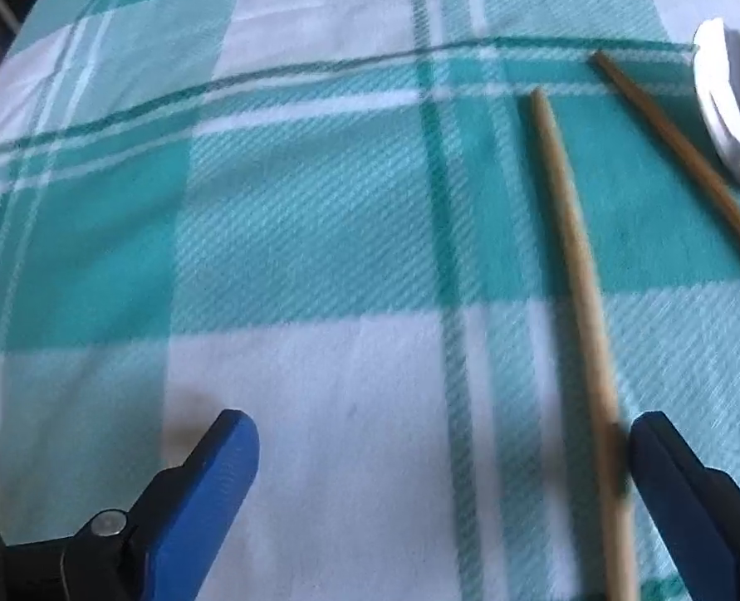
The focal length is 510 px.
If I'm looking through this camera, how far away is point <223, 508>?
Answer:
About 9.9cm.
From the camera's point of view, is point <210, 283> more than 8.4cm away?
Answer:
Yes.
Between point <159, 265> and point <223, 508>, what's the distance?
Answer:
8.0cm or so.
Depth of point <630, 271> from the viewer?
Answer:
It's roughly 12.4cm from the lens.
Is point <501, 36> or point <403, 456> the nearer one?
Answer:
It's point <403, 456>.
How far from the camera would you say point <159, 265> is?
Answer:
That's 14.9cm.
